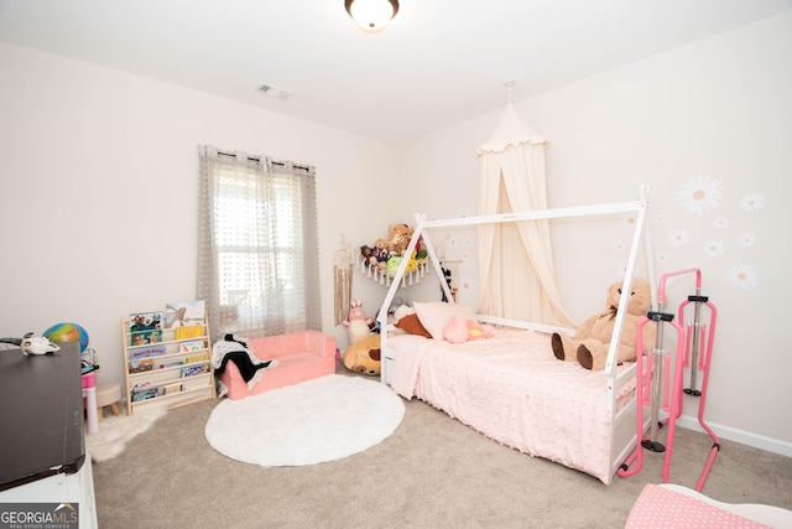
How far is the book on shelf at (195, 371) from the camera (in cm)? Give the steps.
Edges: (180, 373), (210, 367)
Actual span ≈ 24.3 cm
Span in pixels = √((210 - 180)² + (373 - 367)²) = 31 px
Focal length ≈ 370 px
Distance = focal length × actual span / span in pixels = 370 × 24.3 / 31 = 290.0 cm
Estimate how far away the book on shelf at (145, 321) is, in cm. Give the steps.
Edges: (128, 322), (162, 320)
Actual span ≈ 26.2 cm
Span in pixels = √((162 - 128)² + (322 - 320)²) = 34 px
Distance = focal length × actual span / span in pixels = 370 × 26.2 / 34 = 285.1 cm
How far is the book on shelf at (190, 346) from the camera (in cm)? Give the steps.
Edges: (178, 348), (205, 344)
Actual span ≈ 22.0 cm
Span in pixels = √((205 - 178)² + (348 - 344)²) = 27 px
Distance = focal length × actual span / span in pixels = 370 × 22.0 / 27 = 301.5 cm
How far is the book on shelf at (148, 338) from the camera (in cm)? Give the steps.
Edges: (129, 339), (162, 335)
Actual span ≈ 25.2 cm
Span in pixels = √((162 - 129)² + (339 - 335)²) = 33 px
Distance = focal length × actual span / span in pixels = 370 × 25.2 / 33 = 282.5 cm
